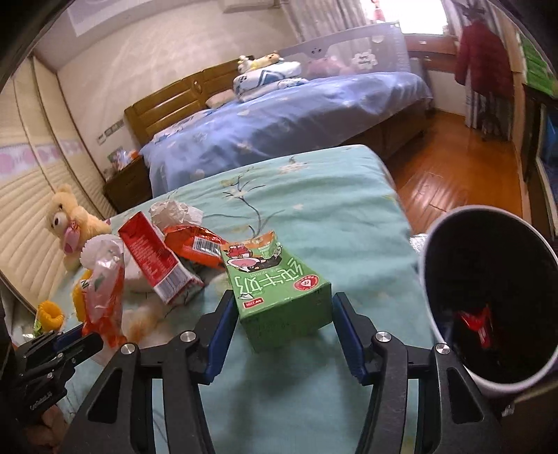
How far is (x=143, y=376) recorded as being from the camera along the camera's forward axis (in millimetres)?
55

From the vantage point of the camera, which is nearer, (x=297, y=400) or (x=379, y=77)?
(x=297, y=400)

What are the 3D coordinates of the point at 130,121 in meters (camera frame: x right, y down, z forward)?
(-1.597, -1.242, 1.571)

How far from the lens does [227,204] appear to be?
29.6cm

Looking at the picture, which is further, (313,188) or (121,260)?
(313,188)

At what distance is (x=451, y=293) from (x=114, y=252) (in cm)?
38.9

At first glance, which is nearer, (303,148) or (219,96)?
(303,148)

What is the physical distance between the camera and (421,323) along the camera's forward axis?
111 millimetres

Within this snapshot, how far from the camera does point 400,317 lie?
0.118m

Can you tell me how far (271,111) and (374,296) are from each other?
0.627 metres

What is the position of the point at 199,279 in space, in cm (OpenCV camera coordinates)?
(-7.7, 3.7, 18.7)

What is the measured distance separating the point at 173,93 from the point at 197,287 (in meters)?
2.502

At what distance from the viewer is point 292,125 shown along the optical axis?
0.590 m

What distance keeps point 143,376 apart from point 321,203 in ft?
0.703

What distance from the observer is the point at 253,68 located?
135.0cm

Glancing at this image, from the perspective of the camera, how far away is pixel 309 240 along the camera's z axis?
19.6 centimetres

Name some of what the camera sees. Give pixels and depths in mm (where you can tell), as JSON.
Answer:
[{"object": "white bin", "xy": [432, 265], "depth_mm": 184}, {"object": "red-orange packet", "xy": [195, 244], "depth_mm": 193}, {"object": "red wrapper", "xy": [474, 321]}, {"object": "green drink carton", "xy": [276, 286], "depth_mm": 111}, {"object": "red carton", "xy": [150, 251], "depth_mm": 161}]

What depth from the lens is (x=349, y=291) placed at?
14.2 centimetres
